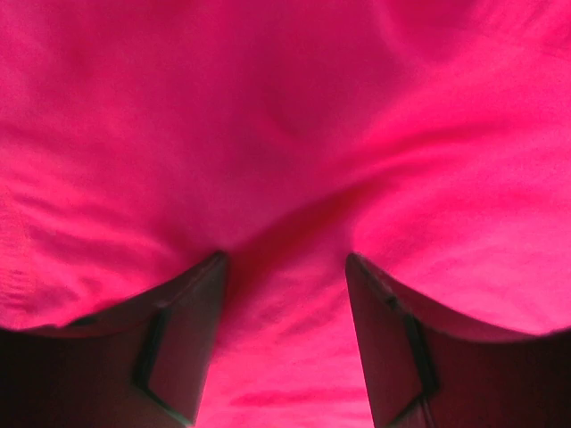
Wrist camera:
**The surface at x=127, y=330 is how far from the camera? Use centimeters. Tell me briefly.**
The distance from the camera to the surface at x=127, y=330 is 6.8 cm.

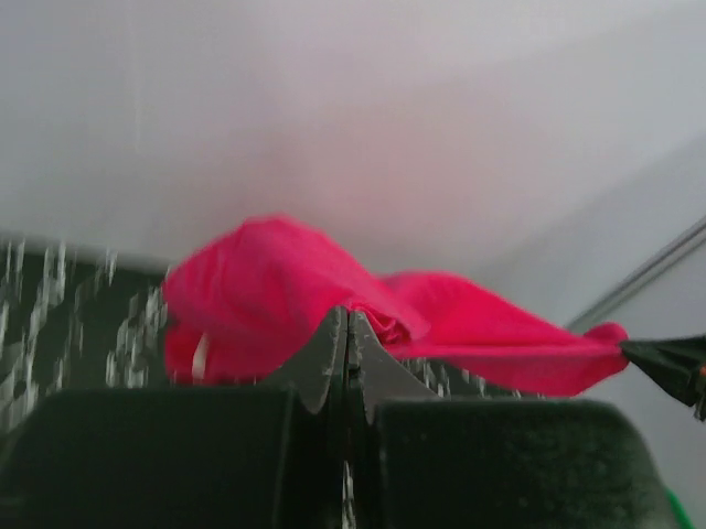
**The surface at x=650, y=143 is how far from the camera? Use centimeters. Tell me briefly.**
The distance from the camera to the surface at x=650, y=143 is 64.9 cm.

